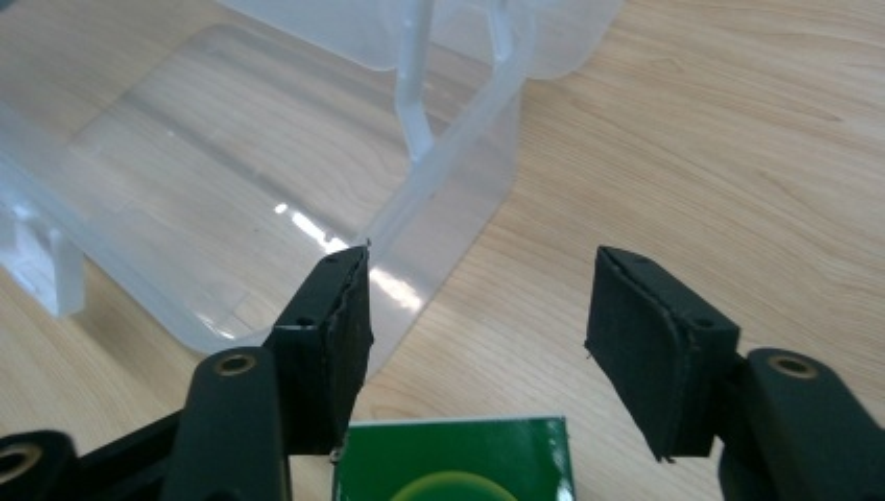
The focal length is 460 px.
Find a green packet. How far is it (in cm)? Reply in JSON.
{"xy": [462, 460], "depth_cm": 13.7}
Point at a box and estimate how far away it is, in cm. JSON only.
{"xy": [241, 136], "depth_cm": 31.7}
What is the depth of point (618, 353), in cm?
8.9
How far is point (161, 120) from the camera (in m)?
0.336
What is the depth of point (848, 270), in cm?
22.3
